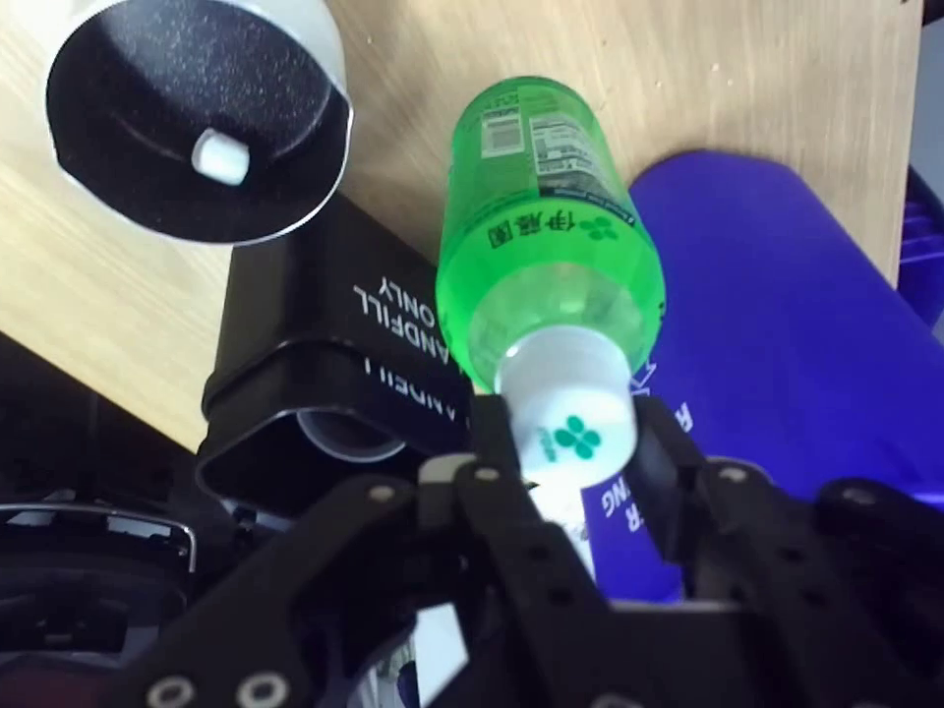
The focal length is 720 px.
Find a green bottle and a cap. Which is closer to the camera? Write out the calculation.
Green bottle: at (549, 264), depth: about 18.2 cm
Cap: at (562, 375), depth: about 15.9 cm
Compare the depths: 15.9 < 18.2
Closer to the camera: cap
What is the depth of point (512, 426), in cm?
16.0
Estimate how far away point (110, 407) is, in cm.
186.0
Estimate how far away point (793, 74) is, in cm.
51.2
